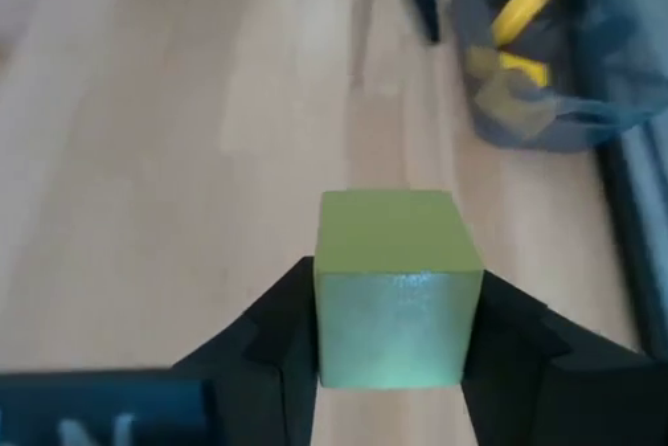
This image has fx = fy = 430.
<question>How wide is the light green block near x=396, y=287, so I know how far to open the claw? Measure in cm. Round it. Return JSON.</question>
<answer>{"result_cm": 3}</answer>
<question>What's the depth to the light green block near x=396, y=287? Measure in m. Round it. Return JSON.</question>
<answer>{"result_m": 0.08}</answer>
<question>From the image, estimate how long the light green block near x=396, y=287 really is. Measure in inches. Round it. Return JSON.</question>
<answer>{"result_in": 2}</answer>
